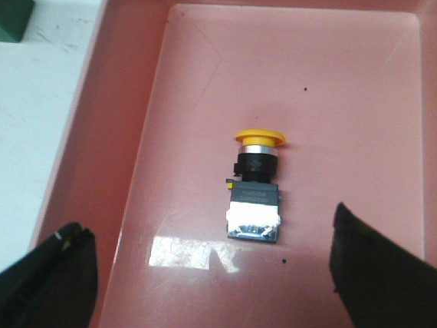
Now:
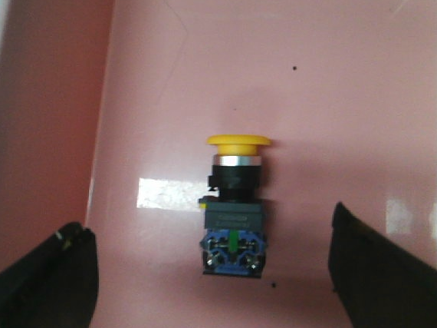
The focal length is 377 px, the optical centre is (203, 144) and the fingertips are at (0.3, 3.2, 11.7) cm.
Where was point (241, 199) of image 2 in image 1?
[261, 180]
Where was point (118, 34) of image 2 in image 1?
[164, 57]
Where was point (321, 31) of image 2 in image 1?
[327, 64]
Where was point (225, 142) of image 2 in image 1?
[249, 134]
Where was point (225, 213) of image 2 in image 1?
[247, 190]
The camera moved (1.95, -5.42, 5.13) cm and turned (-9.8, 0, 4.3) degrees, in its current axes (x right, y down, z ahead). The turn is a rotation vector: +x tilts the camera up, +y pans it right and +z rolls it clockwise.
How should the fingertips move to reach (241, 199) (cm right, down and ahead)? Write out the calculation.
Match in image 1: (261, 180)
Lens distortion: small
With the camera's turn undone = (261, 180) rotated by (9.8, 0, -4.3) degrees = (261, 111)
Disparity in y = 111 - 199 = -88 px
Pixels from centre = 111 - 144 = -33 px
Depth = (focal length * move down - pixels from centre * move ahead) / disparity = (377 * (-5.42) - (-33) * 5.13) / (-88) = (-2043.34 - (-169.29)) / (-88) = -1874.05 / (-88) = 21.3 cm
Right of the camera = (x - centre x) * depth / focal length = (241 - 203) * 21.3 / 377 = 2.1 cm
Down from the camera = (y - centre y) * depth / focal length = (199 - 144) * 21.3 / 377 = 3.1 cm
From the fingertips = (right, down, depth) - fingertips = (2.1, 3.1, 21.3) - (0.3, 3.2, 11.7) = (1.8, -0.1, 9.6) cm
Would the fingertips close on that exact spot? no
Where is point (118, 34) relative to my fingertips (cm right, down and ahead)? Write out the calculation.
Match in image 1: (164, 57)
Lens distortion: small
With the camera's turn undone = (164, 57) rotated by (9.8, 0, -4.3) degrees = (153, -11)
Disparity in y = -11 - 34 = -45 px
Pixels from centre = -11 - 144 = -155 px
Depth = (focal length * move down - pixels from centre * move ahead) / disparity = (377 * (-5.42) - (-155) * 5.13) / (-45) = (-2043.34 - (-795.15)) / (-45) = -1248.19 / (-45) = 27.7 cm
Right of the camera = (x - centre x) * depth / focal length = (118 - 203) * 27.7 / 377 = -6.2 cm
Down from the camera = (y - centre y) * depth / focal length = (34 - 144) * 27.7 / 377 = -8.1 cm
From the fingertips = (right, down, depth) - fingertips = (-6.2, -8.1, 27.7) - (0.3, 3.2, 11.7) = (-6.5, -11.3, 16.0) cm
Would the fingertips close on that exact spot? no
